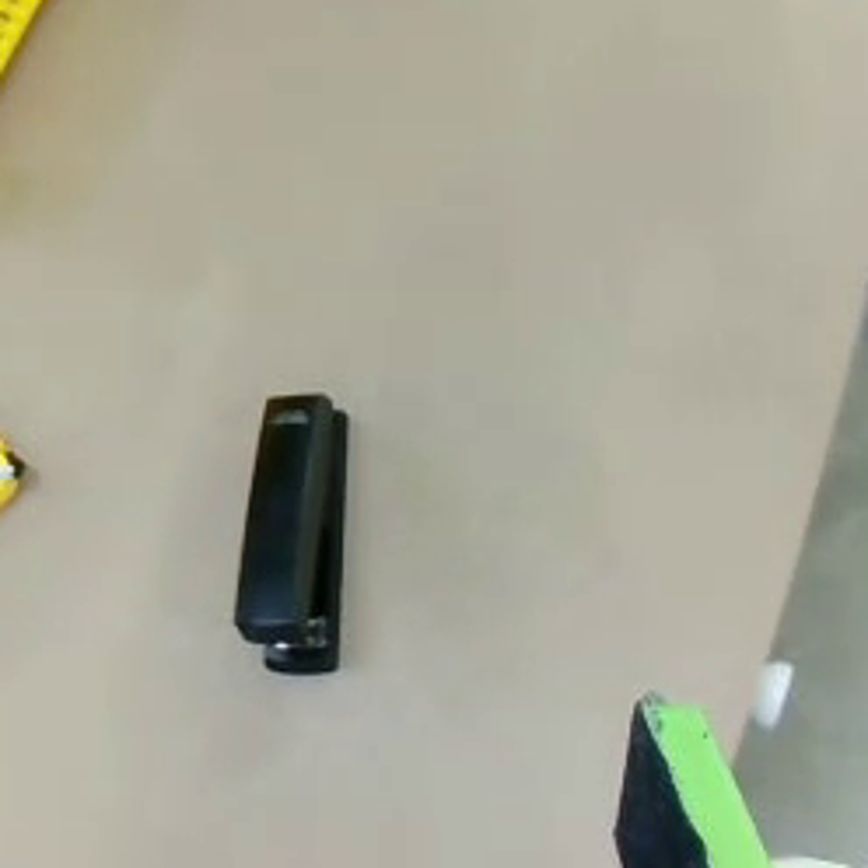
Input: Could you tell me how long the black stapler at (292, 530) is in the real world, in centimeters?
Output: Around 11.8 centimeters.
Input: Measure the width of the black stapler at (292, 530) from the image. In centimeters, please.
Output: Around 4.0 centimeters.
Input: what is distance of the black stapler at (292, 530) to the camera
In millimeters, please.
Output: Around 526 millimeters.
